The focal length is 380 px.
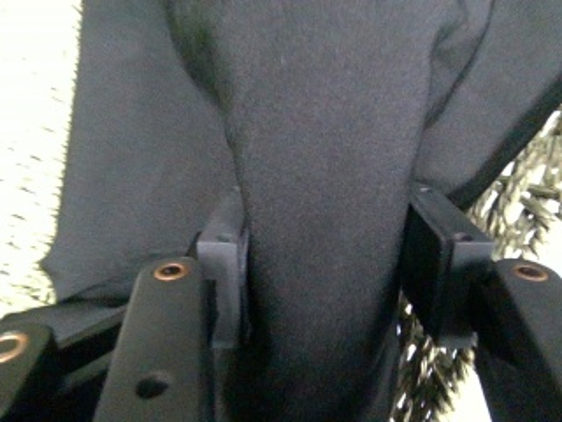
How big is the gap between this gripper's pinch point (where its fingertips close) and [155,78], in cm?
9.3

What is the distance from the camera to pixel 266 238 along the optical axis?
84 mm

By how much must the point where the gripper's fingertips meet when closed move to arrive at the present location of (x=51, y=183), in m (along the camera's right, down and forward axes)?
(-0.112, -0.018, 0.051)

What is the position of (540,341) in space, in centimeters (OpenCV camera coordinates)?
(3.8, 1.9, 5.3)

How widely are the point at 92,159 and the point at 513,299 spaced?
0.155 meters

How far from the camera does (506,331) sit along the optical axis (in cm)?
6.0

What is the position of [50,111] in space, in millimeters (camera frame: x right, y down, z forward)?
(-93, -40, 156)

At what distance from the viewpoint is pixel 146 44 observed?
5.65 inches

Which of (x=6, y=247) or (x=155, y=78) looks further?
(x=6, y=247)

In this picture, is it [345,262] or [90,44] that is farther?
[90,44]

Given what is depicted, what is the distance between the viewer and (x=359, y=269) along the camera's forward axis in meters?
0.083

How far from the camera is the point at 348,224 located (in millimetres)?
82

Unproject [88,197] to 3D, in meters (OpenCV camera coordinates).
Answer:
(-0.080, -0.006, 0.163)

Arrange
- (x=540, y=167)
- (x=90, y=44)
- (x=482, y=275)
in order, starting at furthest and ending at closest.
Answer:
(x=90, y=44)
(x=540, y=167)
(x=482, y=275)

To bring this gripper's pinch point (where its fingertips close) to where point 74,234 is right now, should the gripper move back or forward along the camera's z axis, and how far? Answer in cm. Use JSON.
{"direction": "forward", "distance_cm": 5.5}

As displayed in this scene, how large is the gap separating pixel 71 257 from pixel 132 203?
0.125 ft

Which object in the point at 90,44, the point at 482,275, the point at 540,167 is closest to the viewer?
the point at 482,275

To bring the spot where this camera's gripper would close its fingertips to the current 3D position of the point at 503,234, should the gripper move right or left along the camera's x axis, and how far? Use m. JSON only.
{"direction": "right", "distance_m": 0.053}

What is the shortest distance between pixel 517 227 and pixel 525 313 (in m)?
0.065

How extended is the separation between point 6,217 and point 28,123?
0.041 metres

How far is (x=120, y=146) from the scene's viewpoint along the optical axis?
0.515ft

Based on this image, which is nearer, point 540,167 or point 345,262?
point 345,262

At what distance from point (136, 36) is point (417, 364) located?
0.497ft

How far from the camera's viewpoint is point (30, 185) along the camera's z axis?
163mm

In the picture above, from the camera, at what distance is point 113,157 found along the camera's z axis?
0.519 feet

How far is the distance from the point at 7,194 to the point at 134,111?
0.215ft

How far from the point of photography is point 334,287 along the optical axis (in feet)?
0.272
